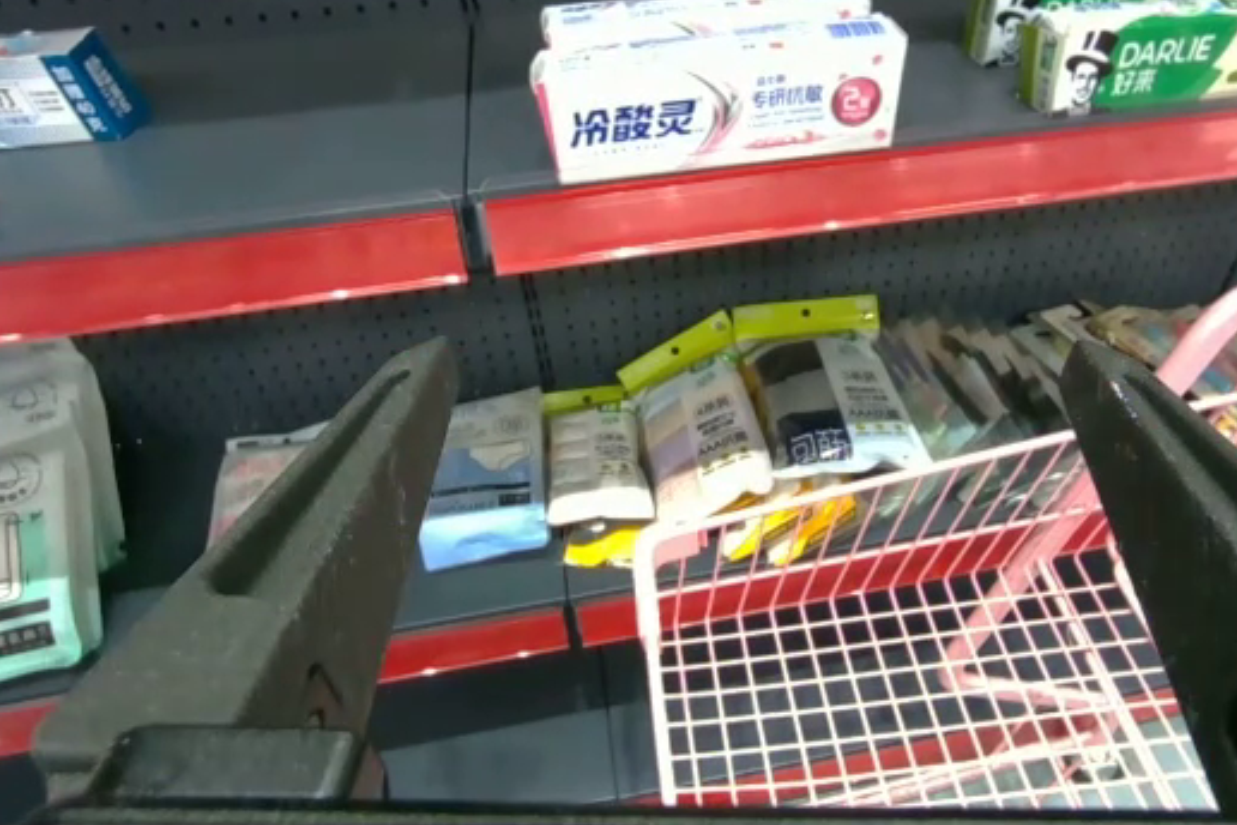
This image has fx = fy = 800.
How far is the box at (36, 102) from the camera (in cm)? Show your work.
Physical size ≈ 6.0 cm
Endpoints: (31, 34), (40, 142)
Size in pixels = √((40 − 31)² + (142 − 34)²) = 108 px
Distance = focal length × physical size / size in pixels = 800 × 6.0 / 108 = 44.4 cm
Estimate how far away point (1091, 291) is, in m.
0.988
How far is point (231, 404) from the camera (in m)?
0.843
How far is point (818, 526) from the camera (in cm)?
72.7
